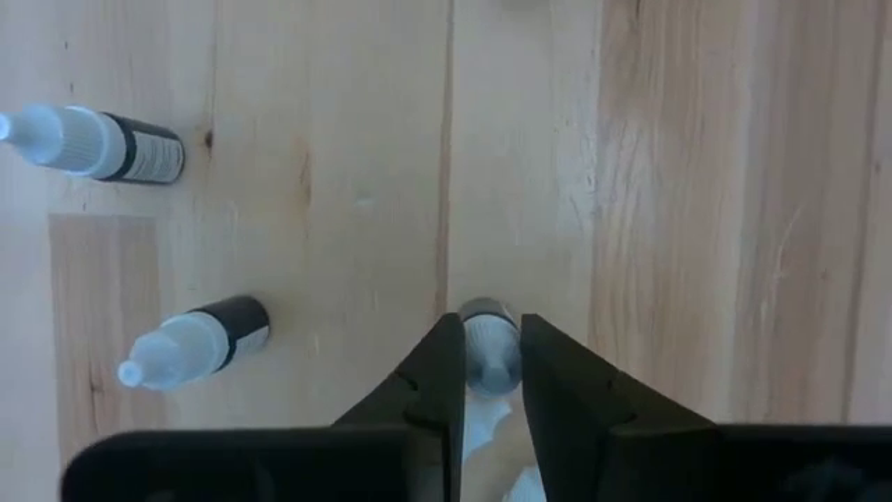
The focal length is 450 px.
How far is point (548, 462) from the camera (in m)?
0.082
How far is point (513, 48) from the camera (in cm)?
13.3
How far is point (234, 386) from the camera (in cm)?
14.7
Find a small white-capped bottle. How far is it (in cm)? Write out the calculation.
Position in the image: (205, 336)
Edge pixels: (119, 371), (267, 318)
Apparent size = √((267 − 119)² + (371 − 318)²) = 157 px
Physical size ≈ 4.3 cm
Depth = focal length × physical size / apparent size = 450 × 4.3 / 157 = 12.3 cm
